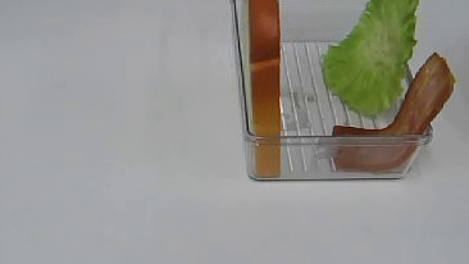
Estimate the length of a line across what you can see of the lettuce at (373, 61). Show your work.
True span ≈ 9.2 cm
Endpoints: (341, 99), (416, 11)
Span in the image = √((416 − 341)² + (99 − 11)²) = 116 px
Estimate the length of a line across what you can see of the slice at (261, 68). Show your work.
True span ≈ 2.0 cm
Endpoints: (249, 68), (280, 68)
Span in the image = 280 − 249 = 31 px
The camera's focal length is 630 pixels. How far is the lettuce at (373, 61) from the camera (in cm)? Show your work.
Depth = focal length × true span / span in the image = 630 × 9.2 / 116 = 50.0 cm
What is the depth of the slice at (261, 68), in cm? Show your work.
Depth = focal length × true span / span in the image = 630 × 2.0 / 31 = 40.6 cm
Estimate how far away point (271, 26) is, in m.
0.406
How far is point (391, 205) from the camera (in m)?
0.470
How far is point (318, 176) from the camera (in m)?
0.479
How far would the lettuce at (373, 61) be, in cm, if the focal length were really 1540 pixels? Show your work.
Depth = focal length × true span / span in the image = 1540 × 9.2 / 116 = 122.1 cm
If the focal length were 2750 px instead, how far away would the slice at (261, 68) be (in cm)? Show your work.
Depth = focal length × true span / span in the image = 2750 × 2.0 / 31 = 177.4 cm
